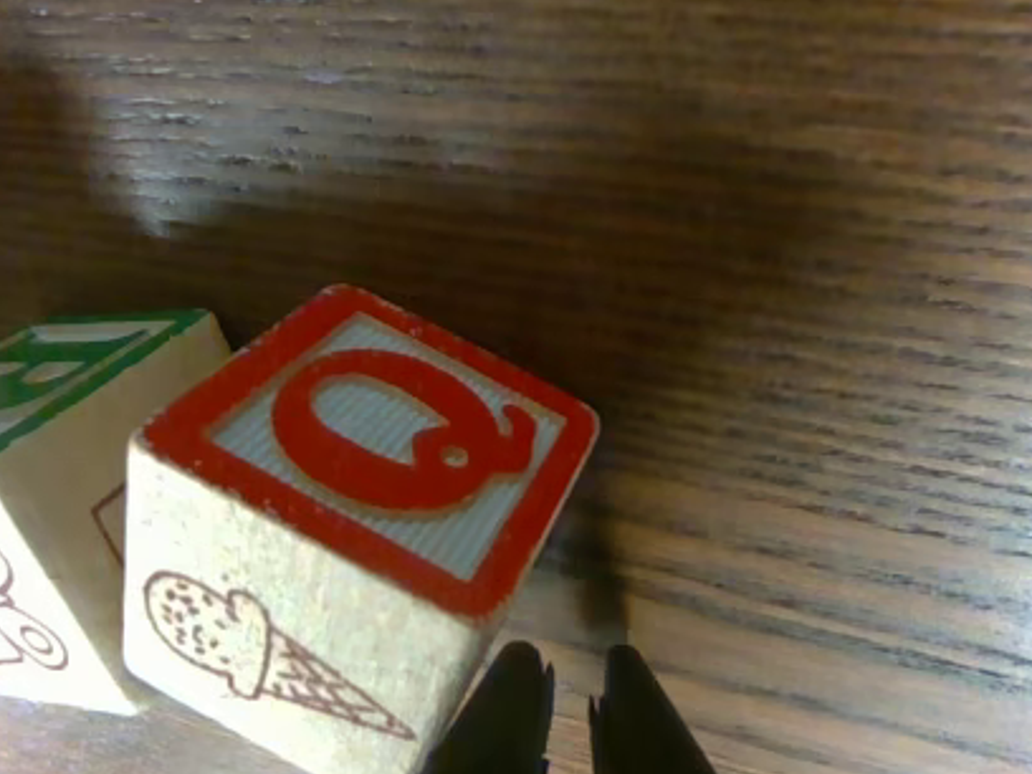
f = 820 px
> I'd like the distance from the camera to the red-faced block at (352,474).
The depth is 65 mm.
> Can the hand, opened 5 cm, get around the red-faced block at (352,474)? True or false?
True
